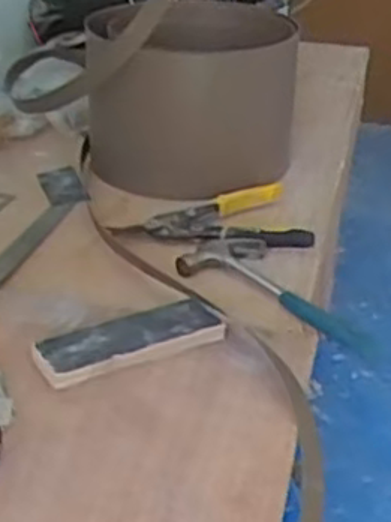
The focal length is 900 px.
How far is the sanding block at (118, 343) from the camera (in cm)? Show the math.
Endpoints: (38, 368), (216, 314)
Real span ≈ 17.6 cm
Span in pixels = √((216 - 38)² + (368 - 314)²) = 186 px
Depth = focal length × real span / span in pixels = 900 × 17.6 / 186 = 85.2 cm
